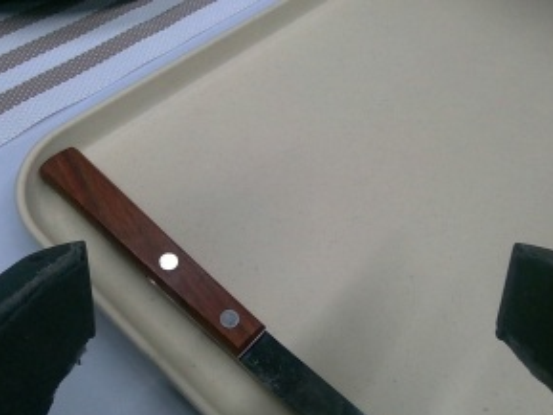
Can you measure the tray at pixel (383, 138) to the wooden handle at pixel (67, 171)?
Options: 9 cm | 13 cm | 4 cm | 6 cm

13 cm

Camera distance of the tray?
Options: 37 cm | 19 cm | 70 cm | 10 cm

19 cm

